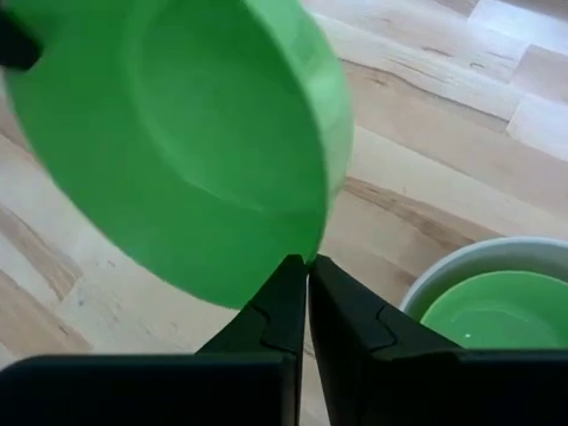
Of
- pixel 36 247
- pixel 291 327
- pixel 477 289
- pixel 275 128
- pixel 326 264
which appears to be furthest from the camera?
pixel 36 247

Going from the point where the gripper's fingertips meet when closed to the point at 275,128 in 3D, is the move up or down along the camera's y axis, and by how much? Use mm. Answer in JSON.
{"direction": "up", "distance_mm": 48}

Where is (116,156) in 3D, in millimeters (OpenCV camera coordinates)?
(-67, -23, 152)

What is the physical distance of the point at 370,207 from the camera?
0.299 metres

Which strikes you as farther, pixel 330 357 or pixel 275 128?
pixel 275 128

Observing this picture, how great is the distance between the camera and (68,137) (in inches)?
5.60

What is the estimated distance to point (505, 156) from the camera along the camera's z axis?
0.967 feet

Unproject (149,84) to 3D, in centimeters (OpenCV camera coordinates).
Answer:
(-5.1, -4.9, 14.4)

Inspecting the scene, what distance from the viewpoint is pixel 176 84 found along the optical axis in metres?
0.144

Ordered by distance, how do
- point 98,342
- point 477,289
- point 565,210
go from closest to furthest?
point 477,289 → point 565,210 → point 98,342

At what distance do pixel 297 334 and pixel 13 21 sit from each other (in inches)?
4.51

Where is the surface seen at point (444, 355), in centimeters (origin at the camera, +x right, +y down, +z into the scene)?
(1.6, 1.4, 3.8)

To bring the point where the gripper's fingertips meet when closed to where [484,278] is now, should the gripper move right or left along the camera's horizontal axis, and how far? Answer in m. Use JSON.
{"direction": "right", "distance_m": 0.105}

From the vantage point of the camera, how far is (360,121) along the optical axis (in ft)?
1.056

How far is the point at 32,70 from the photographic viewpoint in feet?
0.408

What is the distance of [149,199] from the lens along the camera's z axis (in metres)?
0.158

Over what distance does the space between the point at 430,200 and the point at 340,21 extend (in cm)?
18.7

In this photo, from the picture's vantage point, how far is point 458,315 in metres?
0.238

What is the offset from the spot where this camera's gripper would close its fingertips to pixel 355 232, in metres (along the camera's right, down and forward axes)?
(0.046, -0.003, 0.185)

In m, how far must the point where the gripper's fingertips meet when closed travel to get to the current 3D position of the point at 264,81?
0.070

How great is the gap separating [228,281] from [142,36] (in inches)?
3.69

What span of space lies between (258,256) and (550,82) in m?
0.299

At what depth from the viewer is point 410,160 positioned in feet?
1.001

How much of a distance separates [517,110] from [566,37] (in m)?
0.080

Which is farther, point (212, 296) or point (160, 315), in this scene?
point (160, 315)

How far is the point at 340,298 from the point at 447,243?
0.762 feet

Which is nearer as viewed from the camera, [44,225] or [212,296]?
[212,296]
